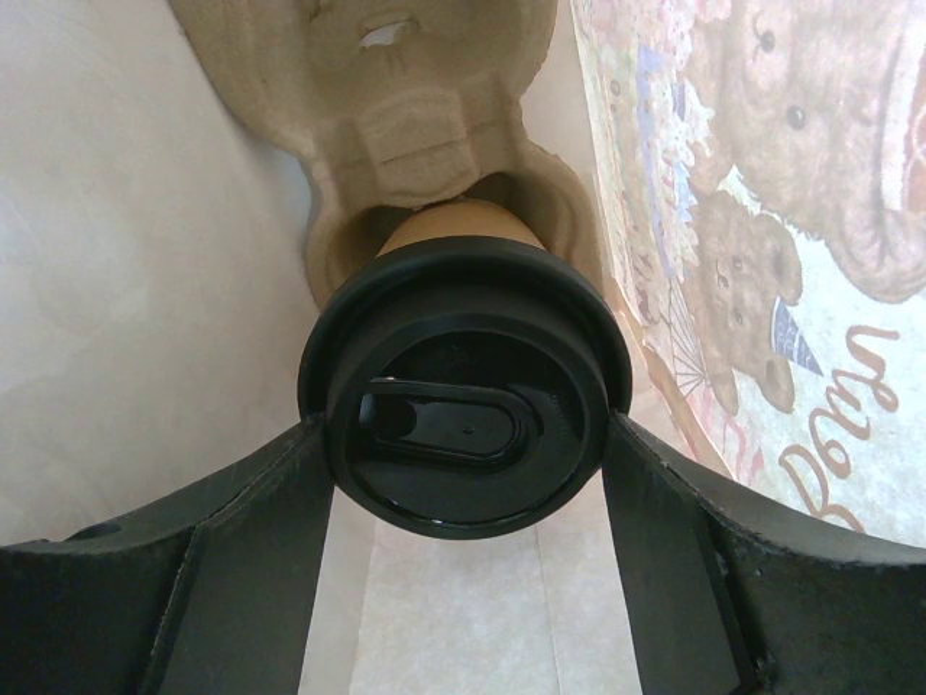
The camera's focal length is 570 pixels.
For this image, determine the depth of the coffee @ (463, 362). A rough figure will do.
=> 144 mm
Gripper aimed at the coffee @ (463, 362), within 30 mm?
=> Yes
